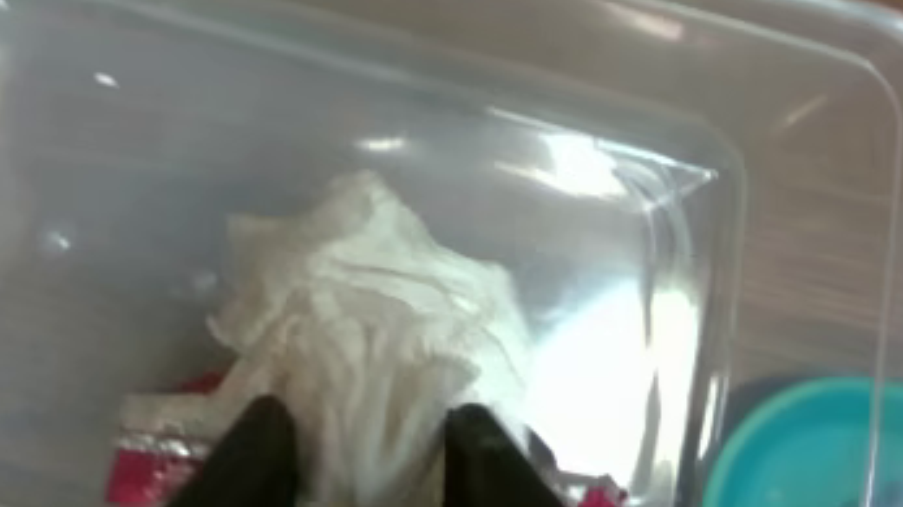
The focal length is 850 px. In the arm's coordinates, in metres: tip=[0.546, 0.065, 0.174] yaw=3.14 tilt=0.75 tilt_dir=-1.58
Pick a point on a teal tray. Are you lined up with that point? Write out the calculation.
Teal tray: pixel (789, 477)
Where the gripper would land if lowered straight down: (364, 438)
Offset right in the picture ≈ 0.128 m
Offset up in the picture ≈ -0.018 m
Picture right, in the arm's axes = (cos(yaw), sin(yaw)) = (cos(3.14), sin(3.14)) = (-1.000, 0.002)
Picture up, in the arm's axes = (-sin(yaw), cos(yaw)) = (-0.002, -1.000)
Move = offset right × picture right + offset up × picture up = 0.128 × (-1.000, 0.002) + (-0.018) × (-0.002, -1.000) = (-0.128, 0.018) m
Goal = tip + move = (0.546, 0.065) + (-0.128, 0.018) = (0.418, 0.083) m
Distance to move = √((-0.128)² + 0.018²) = 0.129 m
Lined up (within 0.02 m)? 0.129 ≥ 0.02, so no
